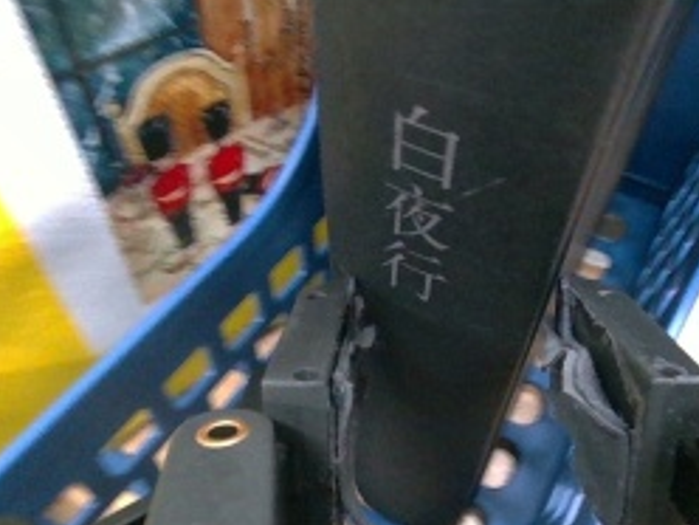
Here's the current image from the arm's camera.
How far does the camera sit from point <119, 55>?
Approx. 12.7 cm
How far does point <491, 97> lie from the point of view of this shot?
Approx. 8.0 cm
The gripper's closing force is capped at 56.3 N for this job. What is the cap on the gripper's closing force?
The closing force is capped at 56.3 N.
distance from camera to the black book at <486, 156>?
Approx. 7.9 cm
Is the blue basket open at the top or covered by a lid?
It is open at the top, with no lid to be seen.
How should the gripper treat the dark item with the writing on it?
Hold it firmly but gently by its sides, so that its printed surface doesn't get scratched or bent.
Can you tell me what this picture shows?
A dark, book-like object with pale Chinese characters on it sits between the gripper's black jaws, above a blue plastic basket with holes in it, with a colourful picture of red-and-black figures in the background.
Distance between point <491, 97> and the black book at <486, 156> please
Approx. 0.8 cm
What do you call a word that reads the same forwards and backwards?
It is called a palindrome.
